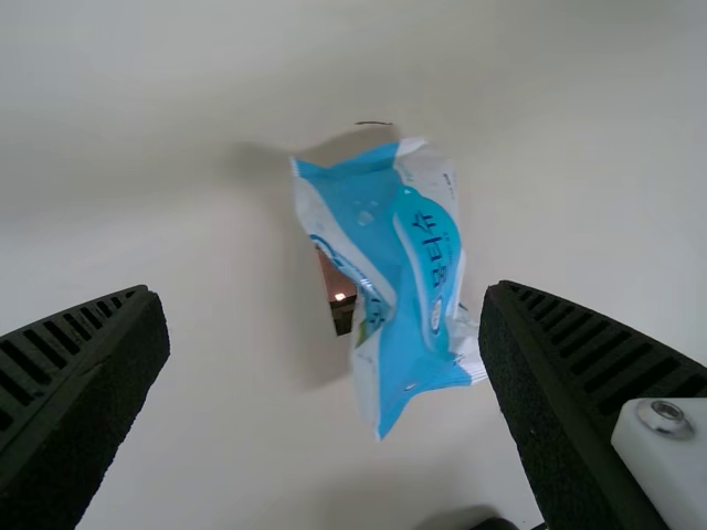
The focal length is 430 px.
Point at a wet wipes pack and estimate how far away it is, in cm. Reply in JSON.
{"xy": [379, 210], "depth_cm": 18.8}
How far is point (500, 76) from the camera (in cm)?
28.6
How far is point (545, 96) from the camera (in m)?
0.296
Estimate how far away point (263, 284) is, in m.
0.237
